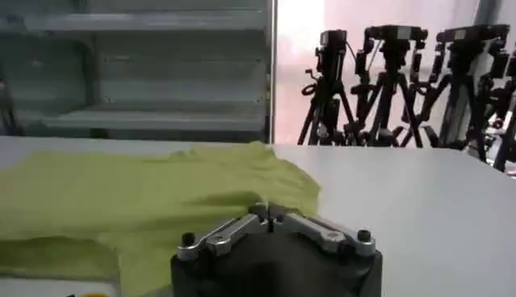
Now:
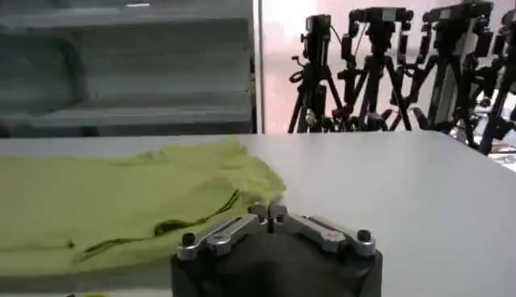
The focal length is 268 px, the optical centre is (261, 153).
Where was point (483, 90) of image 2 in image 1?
[496, 112]
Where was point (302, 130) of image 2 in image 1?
[313, 142]
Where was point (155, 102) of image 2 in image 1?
[167, 108]
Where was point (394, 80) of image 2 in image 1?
[407, 97]
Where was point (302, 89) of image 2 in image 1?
[314, 103]
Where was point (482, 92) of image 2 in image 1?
[495, 113]
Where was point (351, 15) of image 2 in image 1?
[366, 32]
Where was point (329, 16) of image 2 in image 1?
[345, 32]
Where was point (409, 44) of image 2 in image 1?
[422, 63]
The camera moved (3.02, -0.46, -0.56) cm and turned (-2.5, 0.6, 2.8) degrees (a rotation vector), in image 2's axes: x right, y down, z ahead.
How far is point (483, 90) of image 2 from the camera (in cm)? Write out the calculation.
In image 1: (496, 112)
Lens distortion: small
Without the rotation = (496, 112) rotated by (2.5, -0.6, -2.8) degrees = (491, 89)
Disparity in x = 491 - 483 = 8 px, too small to triangulate
Depth by eye ≈ 108.0 cm
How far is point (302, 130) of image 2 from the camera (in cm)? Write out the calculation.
In image 1: (313, 142)
Lens distortion: small
Without the rotation = (313, 142) rotated by (2.5, -0.6, -2.8) degrees = (309, 128)
Disparity in x = 309 - 302 = 7 px, too small to triangulate
Depth by eye ≈ 110.3 cm
